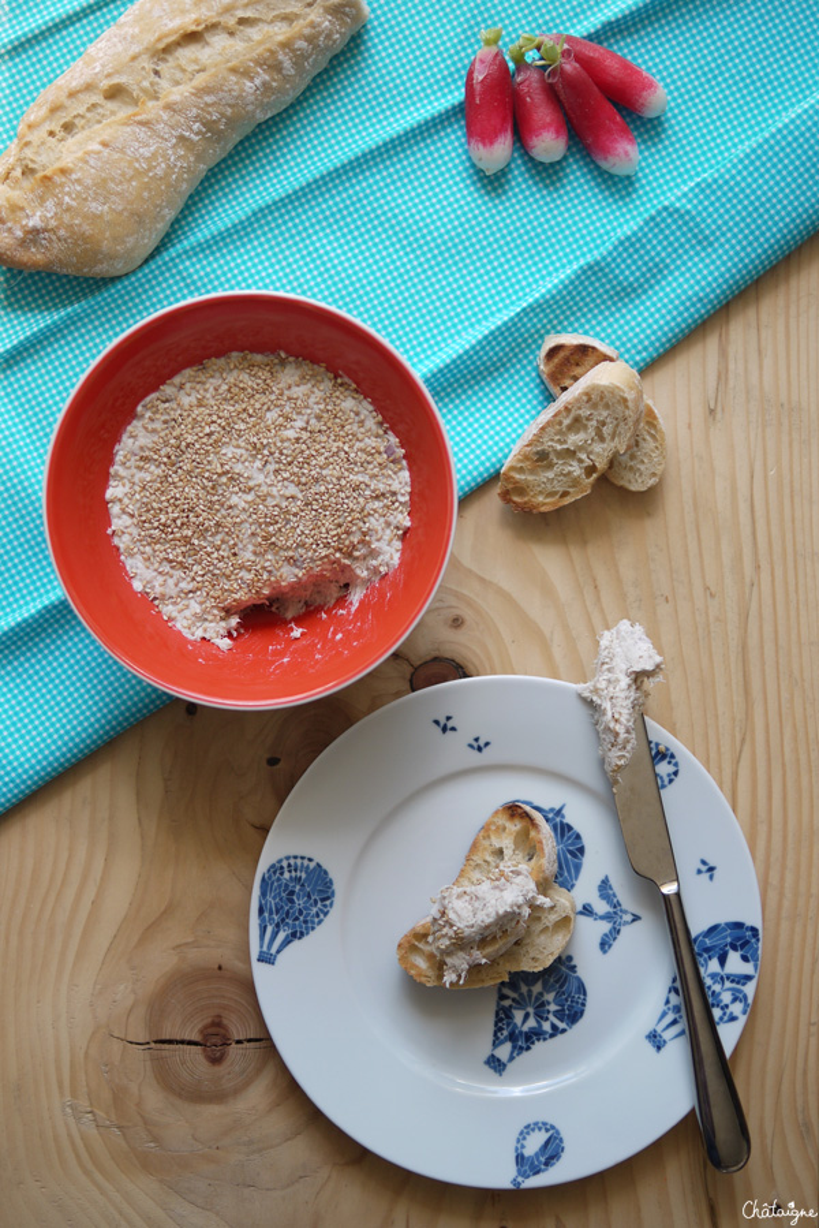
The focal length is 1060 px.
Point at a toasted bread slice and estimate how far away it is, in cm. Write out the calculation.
Position in the image: (542, 918)
Opposite edges: (455, 988), (548, 824)
Apparent size = sqrt((548 - 455)^2 + (988 - 824)^2) = 189 px
Physical size: about 7.7 cm
Distance from the camera = focal length * physical size / apparent size = 1060 * 7.7 / 189 = 43.2 cm
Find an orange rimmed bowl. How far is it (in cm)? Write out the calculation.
Position in the image: (262, 631)
Opposite edges: (197, 299), (287, 705)
Apparent size = sqrt((287 - 197)^2 + (705 - 299)^2) = 416 px
Physical size: about 16.2 cm
Distance from the camera = focal length * physical size / apparent size = 1060 * 16.2 / 416 = 41.3 cm
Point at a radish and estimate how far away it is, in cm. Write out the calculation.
Position in the image: (489, 105)
Opposite edges: (489, 30), (490, 174)
Apparent size = sqrt((490 - 489)^2 + (174 - 30)^2) = 144 px
Physical size: about 6.0 cm
Distance from the camera = focal length * physical size / apparent size = 1060 * 6.0 / 144 = 44.2 cm
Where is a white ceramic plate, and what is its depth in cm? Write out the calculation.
Position in the image: (537, 1029)
Opposite edges: (352, 730), (635, 1148)
Apparent size = sqrt((635 - 352)^2 + (1148 - 730)^2) = 505 px
Physical size: about 20.9 cm
Distance from the camera = focal length * physical size / apparent size = 1060 * 20.9 / 505 = 43.9 cm
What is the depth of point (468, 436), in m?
0.450
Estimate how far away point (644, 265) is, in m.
0.454
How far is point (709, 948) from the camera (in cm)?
44.3
